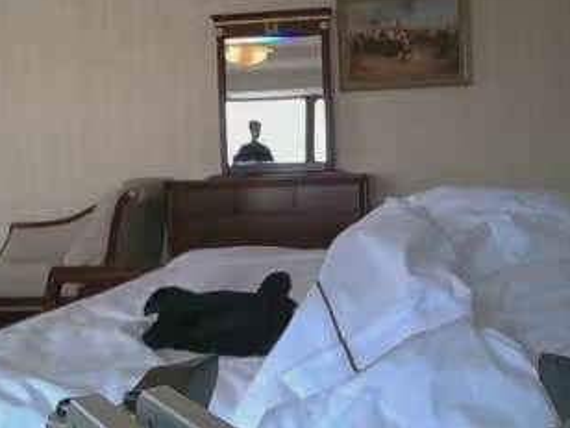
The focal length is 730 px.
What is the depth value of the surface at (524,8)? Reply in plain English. It's about 4.18 m away.
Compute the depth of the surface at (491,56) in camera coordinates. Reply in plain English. Somewhere near 4.23 m.
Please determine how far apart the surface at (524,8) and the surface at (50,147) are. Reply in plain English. 3.04 m or so.
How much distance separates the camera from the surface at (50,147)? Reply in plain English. It's roughly 4.73 m from the lens.
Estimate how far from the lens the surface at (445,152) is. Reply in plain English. 4.31 m or so.
